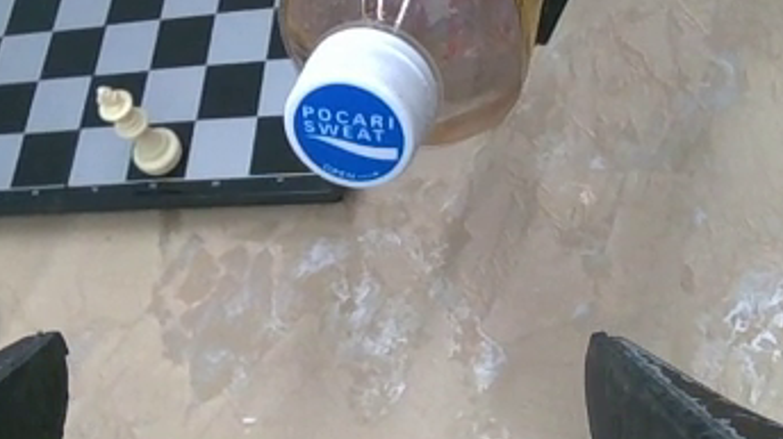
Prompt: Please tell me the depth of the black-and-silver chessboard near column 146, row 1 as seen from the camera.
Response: 525 mm

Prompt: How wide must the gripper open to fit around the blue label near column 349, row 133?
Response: 24 mm

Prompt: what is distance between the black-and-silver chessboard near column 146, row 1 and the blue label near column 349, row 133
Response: 377 mm

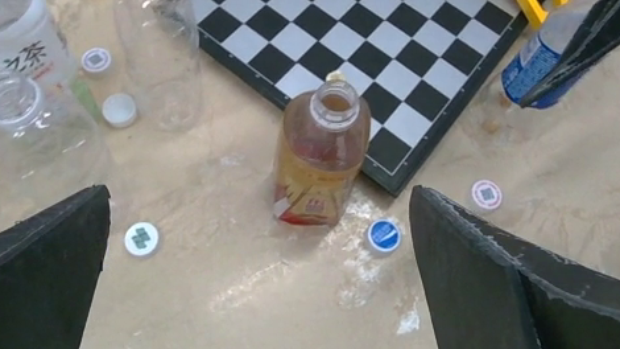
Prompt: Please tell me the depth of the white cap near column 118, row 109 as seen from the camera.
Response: 491 mm

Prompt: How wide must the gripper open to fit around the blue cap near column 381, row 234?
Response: 29 mm

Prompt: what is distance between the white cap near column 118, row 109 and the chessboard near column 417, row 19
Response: 326 mm

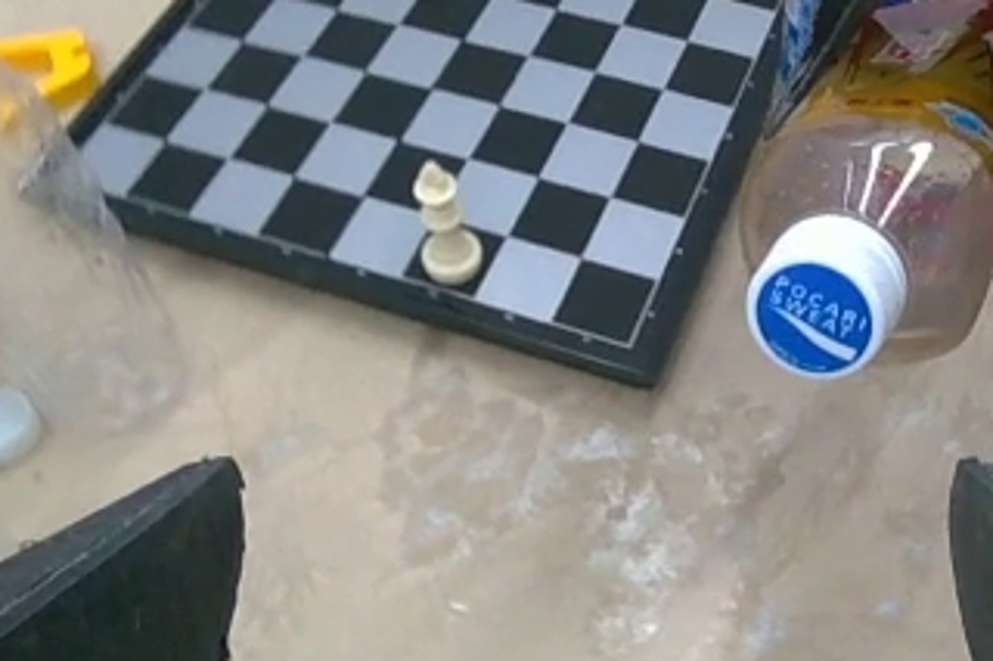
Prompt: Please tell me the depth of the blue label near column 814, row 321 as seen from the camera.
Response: 244 mm

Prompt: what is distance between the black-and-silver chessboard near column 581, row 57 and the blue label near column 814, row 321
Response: 379 mm

